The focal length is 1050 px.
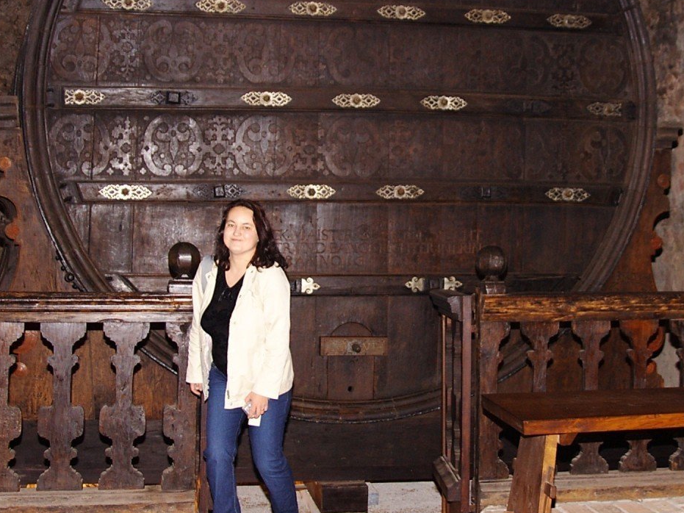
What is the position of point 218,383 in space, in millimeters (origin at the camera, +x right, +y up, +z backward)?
(-416, -430, -3645)

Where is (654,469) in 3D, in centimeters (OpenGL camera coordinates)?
(125, -85, -414)

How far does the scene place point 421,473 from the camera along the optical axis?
14.8 feet

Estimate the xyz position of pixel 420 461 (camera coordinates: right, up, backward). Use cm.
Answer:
(34, -88, -452)

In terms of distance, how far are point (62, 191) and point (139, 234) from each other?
1.12 feet

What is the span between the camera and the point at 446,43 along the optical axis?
175 inches

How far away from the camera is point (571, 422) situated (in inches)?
118

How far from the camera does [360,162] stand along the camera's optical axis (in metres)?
4.43

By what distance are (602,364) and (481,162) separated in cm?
104

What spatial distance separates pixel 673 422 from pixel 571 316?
0.86 meters

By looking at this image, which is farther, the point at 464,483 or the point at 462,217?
the point at 462,217

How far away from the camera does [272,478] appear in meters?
3.69

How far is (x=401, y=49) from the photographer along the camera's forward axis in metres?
4.43

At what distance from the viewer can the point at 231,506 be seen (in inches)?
139

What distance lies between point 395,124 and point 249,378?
1416 millimetres

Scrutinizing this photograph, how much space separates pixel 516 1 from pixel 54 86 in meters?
1.95

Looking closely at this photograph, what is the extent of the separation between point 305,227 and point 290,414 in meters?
0.78

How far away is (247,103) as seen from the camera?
4.33 m

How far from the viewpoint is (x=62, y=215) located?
13.9 feet
